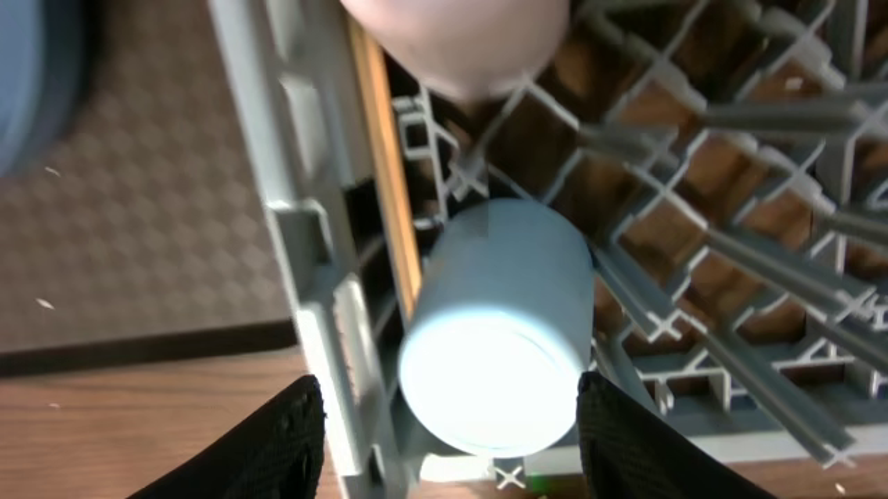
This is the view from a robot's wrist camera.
How far off are the gripper fingertips from the dishwasher rack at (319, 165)? Tell me briefly.

I estimate 10.1 centimeters.

